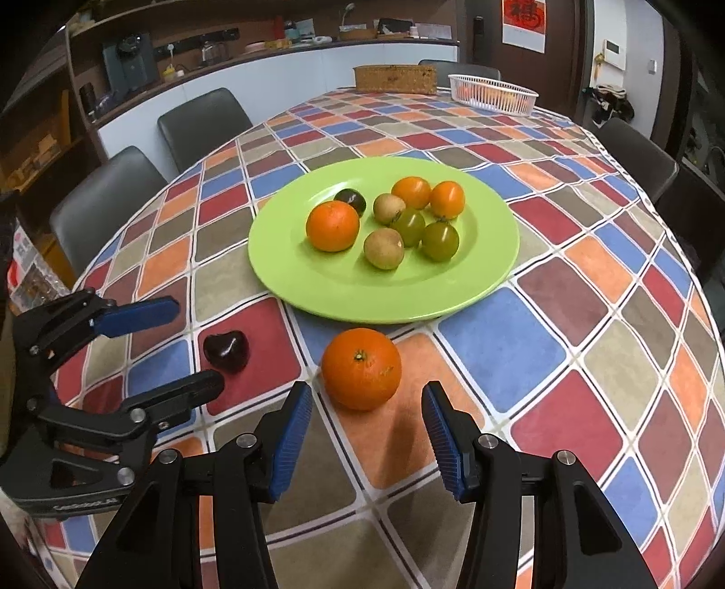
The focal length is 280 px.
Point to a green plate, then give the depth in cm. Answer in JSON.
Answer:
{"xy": [317, 281], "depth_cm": 17.9}

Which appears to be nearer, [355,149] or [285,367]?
[285,367]

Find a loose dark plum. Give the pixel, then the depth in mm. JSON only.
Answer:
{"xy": [227, 351], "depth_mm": 146}

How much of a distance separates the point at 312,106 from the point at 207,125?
477 millimetres

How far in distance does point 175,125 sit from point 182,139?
0.067 m

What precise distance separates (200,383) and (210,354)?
41 mm

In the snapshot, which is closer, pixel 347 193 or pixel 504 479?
pixel 504 479

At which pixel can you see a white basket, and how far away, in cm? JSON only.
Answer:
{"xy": [494, 93], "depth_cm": 49.1}

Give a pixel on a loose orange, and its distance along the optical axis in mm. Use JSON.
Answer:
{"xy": [361, 369], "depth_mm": 122}

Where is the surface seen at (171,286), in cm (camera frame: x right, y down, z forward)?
(-18.0, -2.4, 21.2)

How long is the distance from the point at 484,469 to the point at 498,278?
123mm

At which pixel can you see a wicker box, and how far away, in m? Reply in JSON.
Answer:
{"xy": [395, 78], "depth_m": 0.616}

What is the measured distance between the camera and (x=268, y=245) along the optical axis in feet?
0.661

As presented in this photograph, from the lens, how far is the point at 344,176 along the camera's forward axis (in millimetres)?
263

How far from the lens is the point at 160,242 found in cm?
26.4

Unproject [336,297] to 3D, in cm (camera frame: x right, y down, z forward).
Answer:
(-1.8, -0.9, 16.6)

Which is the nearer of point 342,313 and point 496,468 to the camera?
point 496,468

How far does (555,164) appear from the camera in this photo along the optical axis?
0.321 metres

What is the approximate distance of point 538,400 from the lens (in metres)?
0.132

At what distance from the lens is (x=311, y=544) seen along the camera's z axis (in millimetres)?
99

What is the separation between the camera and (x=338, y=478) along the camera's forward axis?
0.393ft

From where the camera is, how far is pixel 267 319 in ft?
0.591
